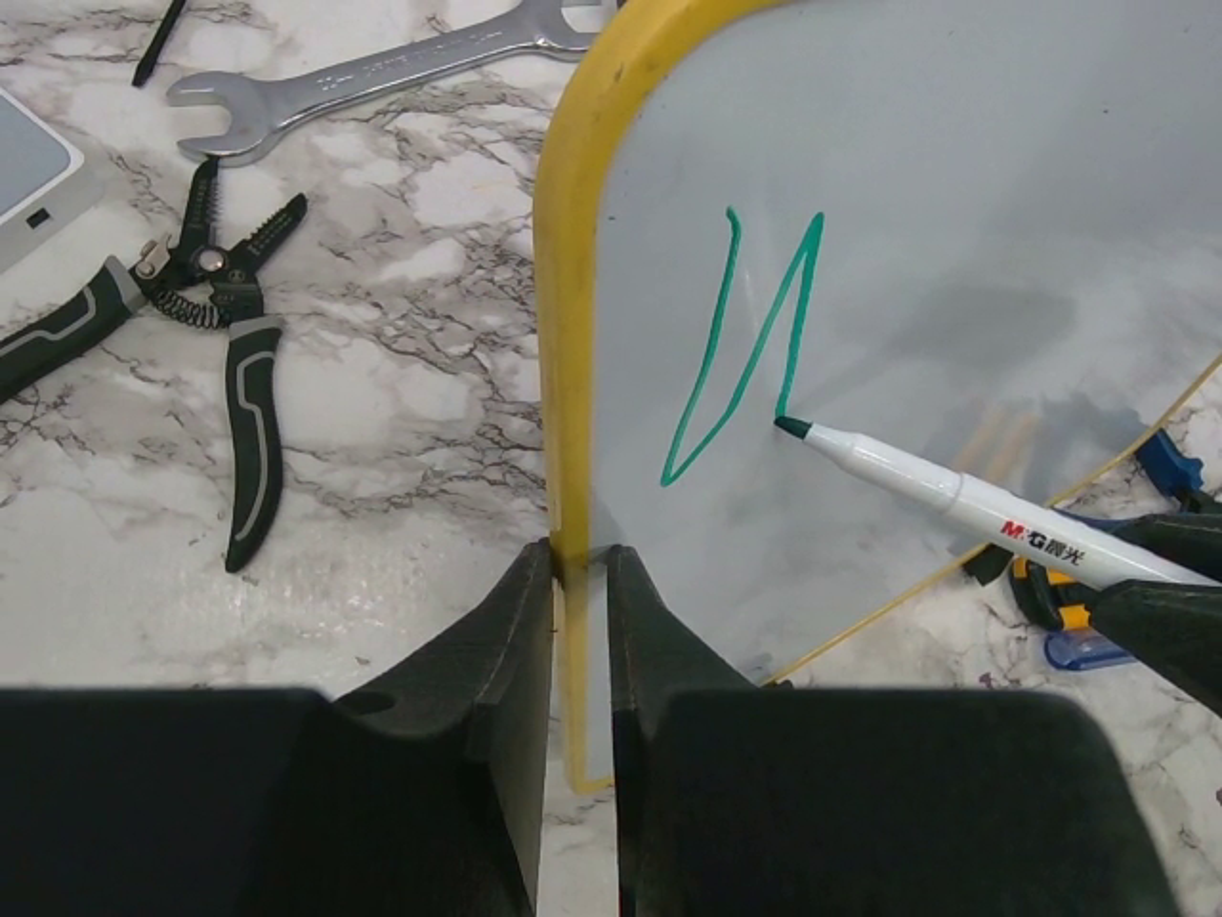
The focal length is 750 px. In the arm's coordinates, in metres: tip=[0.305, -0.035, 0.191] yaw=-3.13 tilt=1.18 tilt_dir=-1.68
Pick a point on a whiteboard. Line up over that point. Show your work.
Whiteboard: pixel (1007, 161)
Spot straight below the gripper: (583, 562)
Offset right in the image ~ 0.053 m
Offset up in the image ~ 0.055 m
Image right, in the arm's axes = (cos(yaw), sin(yaw)) = (cos(-3.13), sin(-3.13)) = (-1.000, -0.012)
Image up, in the arm's axes = (-sin(yaw), cos(yaw)) = (0.012, -1.000)
Move = offset right * image right + offset up * image up = 0.053 * (-1.000, -0.012) + 0.055 * (0.012, -1.000) = (-0.052, -0.056) m
New position = tip + move = (0.305, -0.035) + (-0.052, -0.056) = (0.253, -0.091) m
Distance to move = sqrt((-0.052)**2 + (-0.056)**2) = 0.076 m
Lined up already (within 0.02 m)? 0.076 >= 0.02, so no
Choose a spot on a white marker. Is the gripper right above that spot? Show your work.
White marker: pixel (1020, 526)
Spot straight below the gripper: (583, 562)
Offset right in the image ~ 0.074 m
Offset up in the image ~ 0.004 m
Image right, in the arm's axes = (cos(yaw), sin(yaw)) = (cos(-3.13), sin(-3.13)) = (-1.000, -0.012)
Image up, in the arm's axes = (-sin(yaw), cos(yaw)) = (0.012, -1.000)
Move = offset right * image right + offset up * image up = 0.074 * (-1.000, -0.012) + 0.004 * (0.012, -1.000) = (-0.074, -0.005) m
New position = tip + move = (0.305, -0.035) + (-0.074, -0.005) = (0.231, -0.040) m
Distance to move = sqrt((-0.074)**2 + (-0.005)**2) = 0.074 m
Lined up (within 0.02 m)? 0.074 >= 0.02, so no
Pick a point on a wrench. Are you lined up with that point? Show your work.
Wrench: pixel (264, 106)
Spot straight below the gripper: (583, 562)
Offset right in the image ~ -0.112 m
Offset up in the image ~ 0.227 m
Image right, in the arm's axes = (cos(yaw), sin(yaw)) = (cos(-3.13), sin(-3.13)) = (-1.000, -0.012)
Image up, in the arm's axes = (-sin(yaw), cos(yaw)) = (0.012, -1.000)
Move = offset right * image right + offset up * image up = -0.112 * (-1.000, -0.012) + 0.227 * (0.012, -1.000) = (0.115, -0.226) m
New position = tip + move = (0.305, -0.035) + (0.115, -0.226) = (0.420, -0.261) m
Distance to move = sqrt(0.115**2 + (-0.226)**2) = 0.254 m
Lined up (within 0.02 m)? 0.254 >= 0.02, so no
